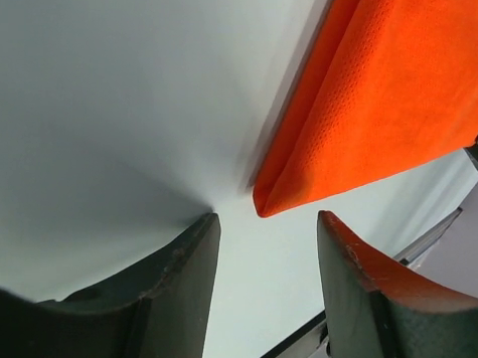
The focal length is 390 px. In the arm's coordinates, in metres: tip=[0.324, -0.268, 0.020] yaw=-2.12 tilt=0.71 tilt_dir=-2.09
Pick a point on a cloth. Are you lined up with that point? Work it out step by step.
Cloth: at (441, 14)
Spot straight below the gripper: (262, 214)
Gap right in the picture ~ 0.080 m
Gap up in the picture ~ 0.055 m
Picture right, in the arm's axes = (cos(yaw), sin(yaw)) = (cos(-2.12), sin(-2.12)) = (-0.522, -0.853)
Picture up, in the arm's axes = (-sin(yaw), cos(yaw)) = (0.853, -0.522)
Move = gap right * picture right + gap up * picture up = 0.080 * (-0.522, -0.853) + 0.055 * (0.853, -0.522) = (0.005, -0.097) m
New position = tip + move = (0.324, -0.268) + (0.005, -0.097) = (0.329, -0.365) m
Distance to move = sqrt(0.005**2 + (-0.097)**2) = 0.097 m
Lined up (within 0.02 m)? 0.097 >= 0.02, so no
